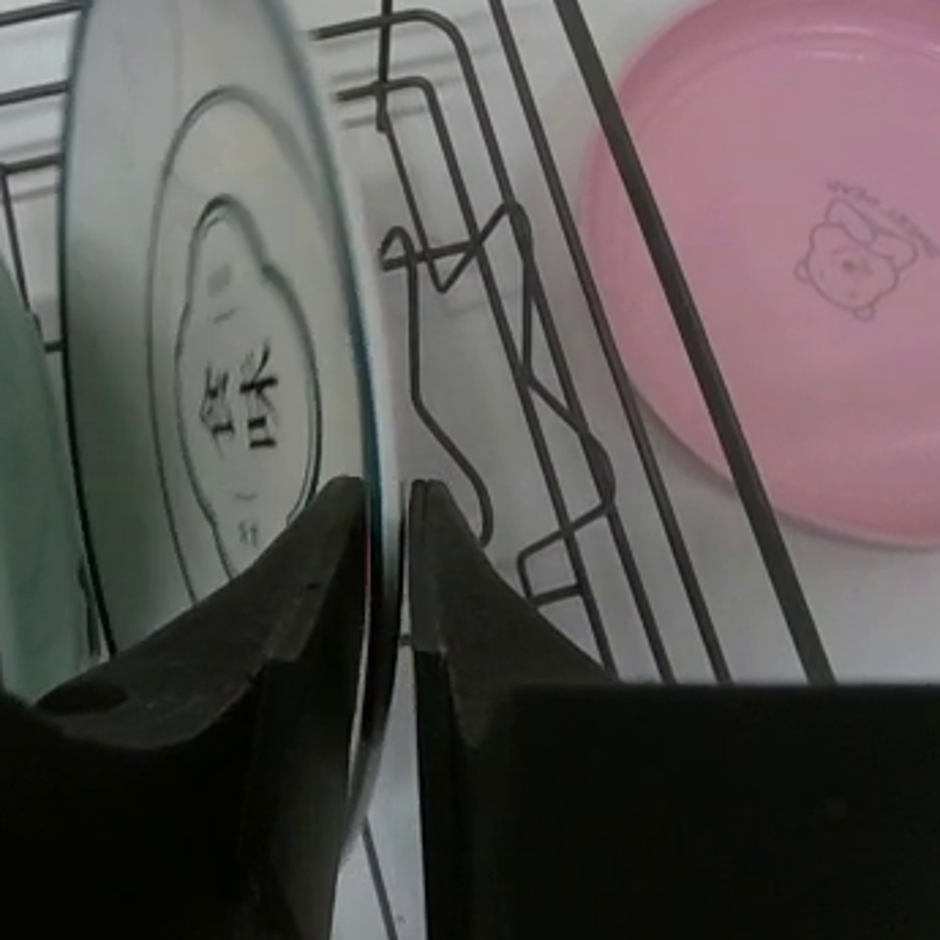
Seen in the photo, is the pink plate at (922, 216) positioned left or right of the dish rack at (442, 77)?
right
Will moving the gripper forward by 0.33 m undershoot the dish rack at (442, 77) at the fingertips? Answer yes or no.
no
